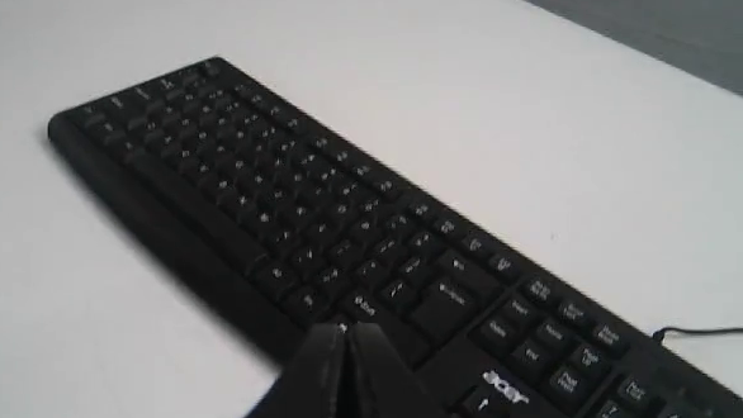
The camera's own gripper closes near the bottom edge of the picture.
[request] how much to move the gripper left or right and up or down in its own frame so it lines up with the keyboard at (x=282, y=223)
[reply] 3.0 cm left; 4.7 cm down
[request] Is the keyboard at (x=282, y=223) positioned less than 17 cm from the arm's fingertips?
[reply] nope
